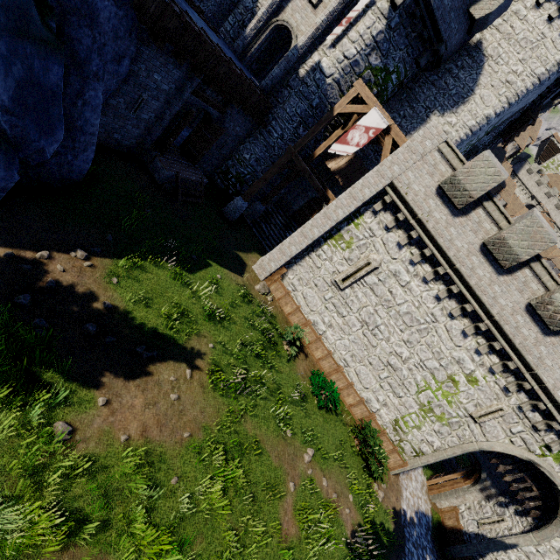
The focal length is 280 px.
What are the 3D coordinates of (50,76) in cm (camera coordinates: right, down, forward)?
(-555, -492, 677)

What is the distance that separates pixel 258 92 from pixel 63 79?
952cm

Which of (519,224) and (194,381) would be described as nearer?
(194,381)

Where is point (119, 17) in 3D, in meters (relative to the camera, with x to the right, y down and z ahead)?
(-4.57, -7.49, 7.98)

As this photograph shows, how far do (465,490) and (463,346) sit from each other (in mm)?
9952

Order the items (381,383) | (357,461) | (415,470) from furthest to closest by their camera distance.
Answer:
(415,470), (381,383), (357,461)

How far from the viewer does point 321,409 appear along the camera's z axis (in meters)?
13.5

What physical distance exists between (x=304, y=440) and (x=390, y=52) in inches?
766

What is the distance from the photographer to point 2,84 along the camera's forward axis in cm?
569

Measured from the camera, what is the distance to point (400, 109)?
1755cm

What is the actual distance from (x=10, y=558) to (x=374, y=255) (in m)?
14.0

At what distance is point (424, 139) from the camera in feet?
38.8

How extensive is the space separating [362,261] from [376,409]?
8.02 m

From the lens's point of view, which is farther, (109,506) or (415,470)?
(415,470)

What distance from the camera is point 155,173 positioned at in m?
13.4

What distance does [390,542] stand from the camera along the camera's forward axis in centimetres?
1183

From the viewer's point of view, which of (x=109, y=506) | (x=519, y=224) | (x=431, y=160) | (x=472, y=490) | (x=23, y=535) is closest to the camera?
(x=23, y=535)

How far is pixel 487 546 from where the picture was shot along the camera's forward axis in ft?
45.6

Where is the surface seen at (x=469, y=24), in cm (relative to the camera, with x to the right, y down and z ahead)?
(955, -1286, 1412)

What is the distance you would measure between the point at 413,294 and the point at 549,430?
318 inches

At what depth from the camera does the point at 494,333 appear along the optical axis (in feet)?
39.7

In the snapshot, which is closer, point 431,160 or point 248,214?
point 431,160

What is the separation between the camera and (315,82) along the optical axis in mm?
15430
